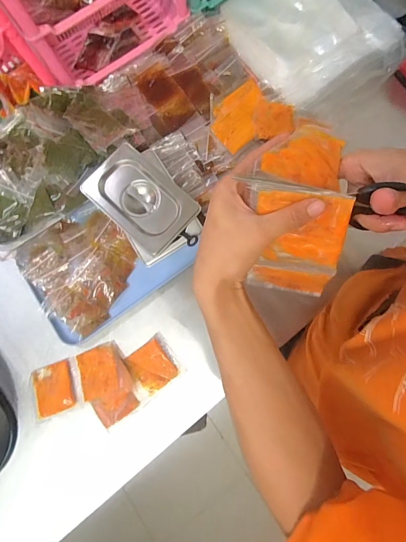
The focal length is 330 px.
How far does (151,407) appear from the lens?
0.58m

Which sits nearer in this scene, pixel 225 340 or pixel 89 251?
pixel 225 340

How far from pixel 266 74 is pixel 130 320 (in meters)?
0.54

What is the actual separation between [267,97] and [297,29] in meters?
0.17

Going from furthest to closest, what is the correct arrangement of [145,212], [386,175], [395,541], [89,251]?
[89,251]
[145,212]
[386,175]
[395,541]

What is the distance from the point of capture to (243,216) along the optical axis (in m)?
0.28

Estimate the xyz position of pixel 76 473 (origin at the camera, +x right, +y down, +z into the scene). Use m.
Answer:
(-0.195, 0.308, 0.557)

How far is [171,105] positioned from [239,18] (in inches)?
8.96

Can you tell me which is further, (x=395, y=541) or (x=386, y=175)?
(x=386, y=175)

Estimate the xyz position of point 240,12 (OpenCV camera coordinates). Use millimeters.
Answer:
(76, -526, 624)

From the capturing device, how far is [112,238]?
62.1 cm

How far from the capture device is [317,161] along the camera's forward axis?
0.29 meters

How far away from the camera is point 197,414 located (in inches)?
22.41

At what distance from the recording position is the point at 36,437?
0.58 meters

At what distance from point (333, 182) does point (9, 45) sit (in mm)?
541

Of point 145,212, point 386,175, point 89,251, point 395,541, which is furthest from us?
point 89,251

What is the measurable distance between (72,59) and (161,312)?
57.1 cm

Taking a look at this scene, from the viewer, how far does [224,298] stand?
30.5 cm

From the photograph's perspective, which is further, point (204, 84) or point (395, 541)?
point (204, 84)

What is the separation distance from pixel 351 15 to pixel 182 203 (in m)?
0.53

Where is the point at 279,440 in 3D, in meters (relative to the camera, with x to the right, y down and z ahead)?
(0.063, 0.138, 0.292)

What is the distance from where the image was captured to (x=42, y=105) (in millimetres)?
585

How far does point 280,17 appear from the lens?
2.043ft
